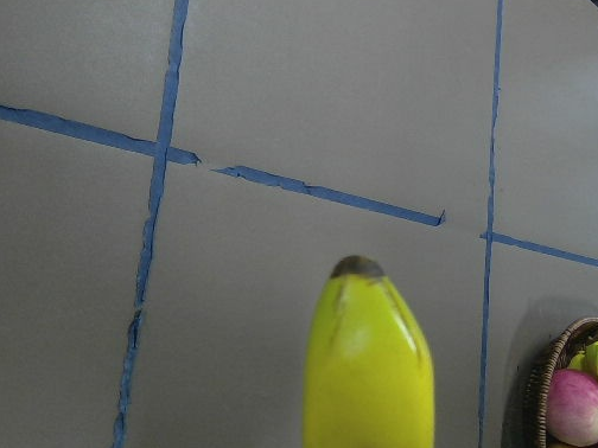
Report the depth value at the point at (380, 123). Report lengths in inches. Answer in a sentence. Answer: Along the camera's viewing axis, the point at (380, 123) is 20.3 inches out.
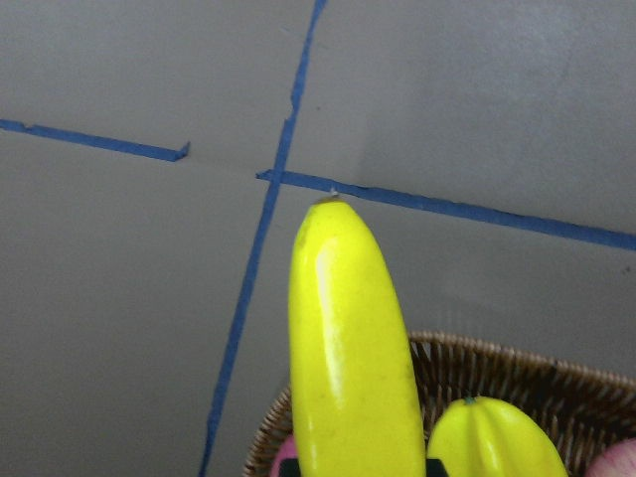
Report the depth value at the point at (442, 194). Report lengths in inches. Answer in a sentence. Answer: Along the camera's viewing axis, the point at (442, 194) is 12.6 inches out.
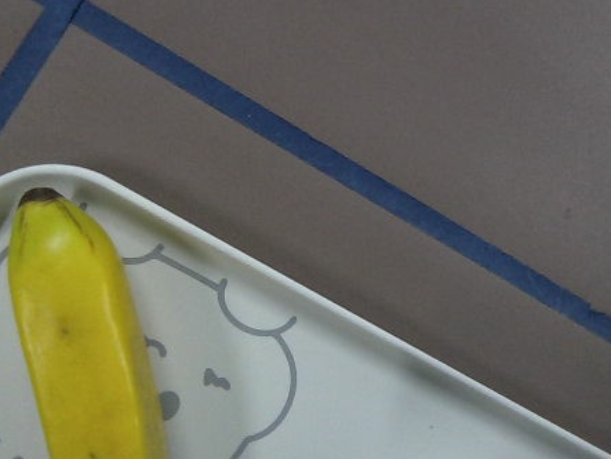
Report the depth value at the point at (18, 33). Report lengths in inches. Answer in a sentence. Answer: Along the camera's viewing axis, the point at (18, 33) is 8.8 inches out.
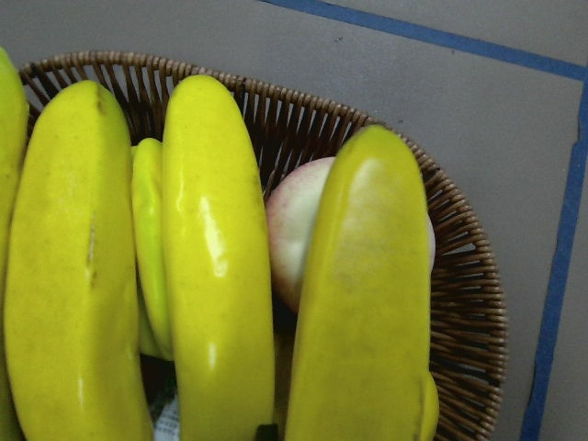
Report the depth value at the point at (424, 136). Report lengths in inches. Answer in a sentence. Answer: Along the camera's viewing axis, the point at (424, 136) is 10.1 inches out.
